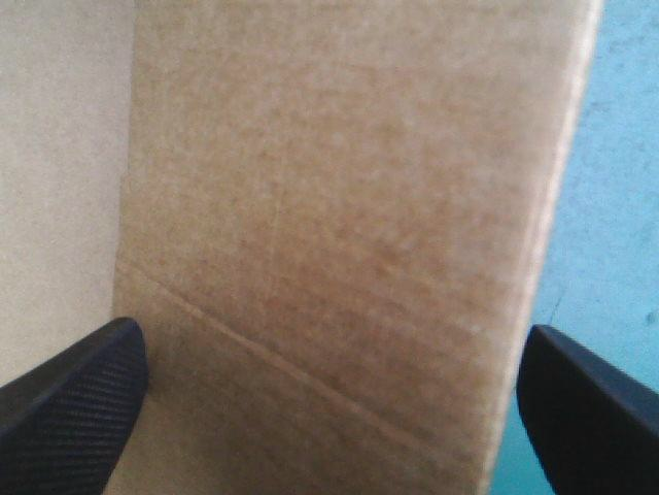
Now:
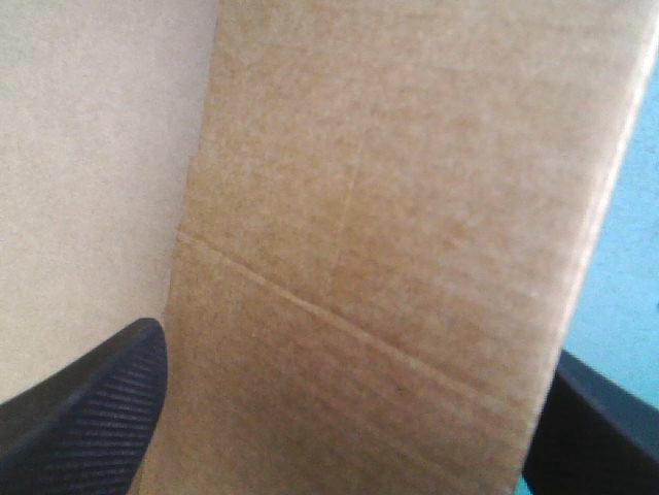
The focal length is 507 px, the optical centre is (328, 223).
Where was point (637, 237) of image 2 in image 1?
[624, 243]
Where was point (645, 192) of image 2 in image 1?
[632, 193]
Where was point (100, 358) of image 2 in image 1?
on the gripper
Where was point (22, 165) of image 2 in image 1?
out of view
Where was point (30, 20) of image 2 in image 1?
out of view
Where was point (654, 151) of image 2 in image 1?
[643, 148]
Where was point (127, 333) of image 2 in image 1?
on the gripper
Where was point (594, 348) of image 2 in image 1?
hidden
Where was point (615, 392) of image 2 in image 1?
on the gripper
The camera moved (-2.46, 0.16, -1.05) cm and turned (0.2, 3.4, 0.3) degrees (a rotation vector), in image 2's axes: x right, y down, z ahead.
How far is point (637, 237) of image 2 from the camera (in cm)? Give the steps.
Match in image 1: (624, 243)
Lens distortion: small
Without the rotation = (624, 243) rotated by (-0.2, -3.4, -0.3) degrees = (585, 243)
Parallax in x = 585 − 637 = -52 px
Pixels from centre = 585 − 328 = 257 px
Depth = (focal length × move right − pixels from centre × move ahead) / parallax = (507 × (-2.46) − 257 × (-1.05)) / (-52) = (-1247.22 − (-269.85)) / (-52) = -977.37 / (-52) = 18.8 cm
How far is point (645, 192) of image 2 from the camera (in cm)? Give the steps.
Match in image 1: (632, 193)
Lens distortion: small
Without the rotation = (632, 193) rotated by (-0.2, -3.4, -0.3) degrees = (592, 194)
Parallax in x = 592 − 645 = -53 px
Pixels from centre = 592 − 328 = 264 px
Depth = (focal length × move right − pixels from centre × move ahead) / parallax = (507 × (-2.46) − 264 × (-1.05)) / (-53) = (-1247.22 − (-277.2)) / (-53) = -970.02 / (-53) = 18.3 cm
